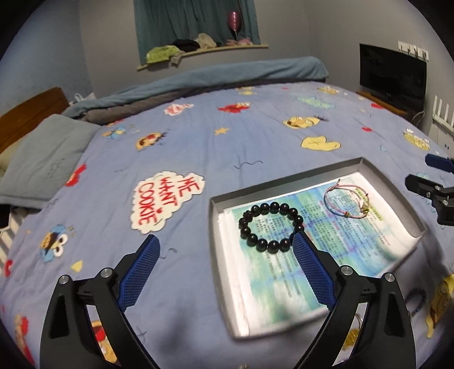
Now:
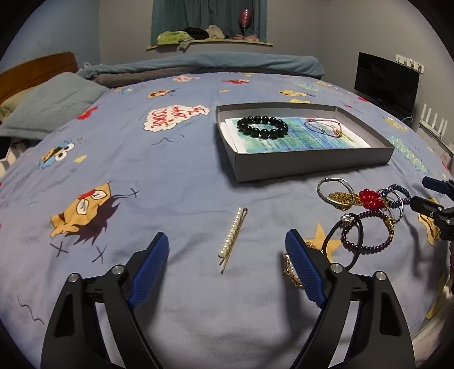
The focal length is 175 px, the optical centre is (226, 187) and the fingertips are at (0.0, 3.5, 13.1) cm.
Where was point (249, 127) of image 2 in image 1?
[254, 236]
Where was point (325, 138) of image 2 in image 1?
[349, 228]
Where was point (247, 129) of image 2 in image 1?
[251, 240]
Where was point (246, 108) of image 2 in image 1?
[248, 193]
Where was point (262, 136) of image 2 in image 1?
[271, 249]
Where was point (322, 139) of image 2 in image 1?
[346, 230]
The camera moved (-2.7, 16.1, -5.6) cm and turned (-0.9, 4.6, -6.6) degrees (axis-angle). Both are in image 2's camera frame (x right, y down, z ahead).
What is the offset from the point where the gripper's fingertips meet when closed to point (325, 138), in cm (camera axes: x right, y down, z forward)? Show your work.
Same point in image 1: (349, 228)
Lens distortion: too large to triangulate
Estimated depth ≈ 27.0 cm
Right of the camera ≈ 17.9 cm
Down from the camera ≈ -8.7 cm
Offset = (right, down, depth) − fingertips = (17.9, -8.7, 27.0) − (0.0, 3.5, 13.1) = (17.9, -12.2, 13.9) cm
Between the fingers? no
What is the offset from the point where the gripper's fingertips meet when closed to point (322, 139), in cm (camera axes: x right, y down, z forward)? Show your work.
Same point in image 1: (346, 230)
Lens distortion: too large to triangulate
Estimated depth ≈ 26.9 cm
Right of the camera ≈ 17.1 cm
Down from the camera ≈ -8.5 cm
Offset = (right, down, depth) − fingertips = (17.1, -8.5, 26.9) − (0.0, 3.5, 13.1) = (17.1, -12.0, 13.8) cm
Between the fingers? no
